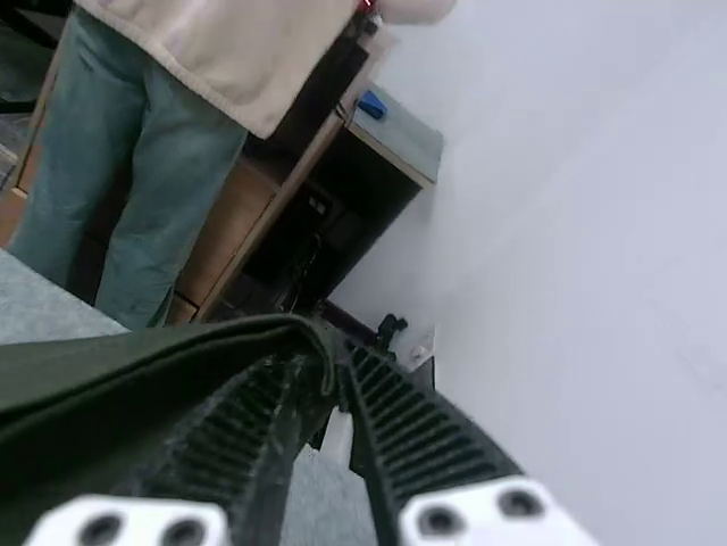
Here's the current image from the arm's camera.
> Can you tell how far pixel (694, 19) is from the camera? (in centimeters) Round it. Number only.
114
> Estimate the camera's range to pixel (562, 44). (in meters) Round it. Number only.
1.32
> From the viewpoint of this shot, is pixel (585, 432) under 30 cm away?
no
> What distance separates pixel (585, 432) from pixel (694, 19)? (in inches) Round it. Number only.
38
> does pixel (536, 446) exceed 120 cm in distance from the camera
no
